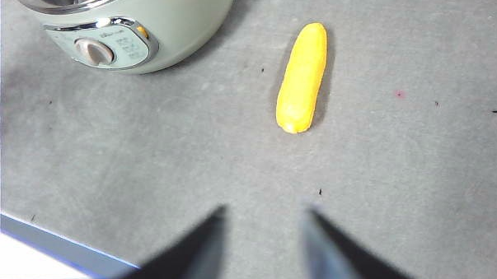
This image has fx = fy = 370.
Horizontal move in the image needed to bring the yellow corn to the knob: left.
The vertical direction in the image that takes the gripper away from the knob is down.
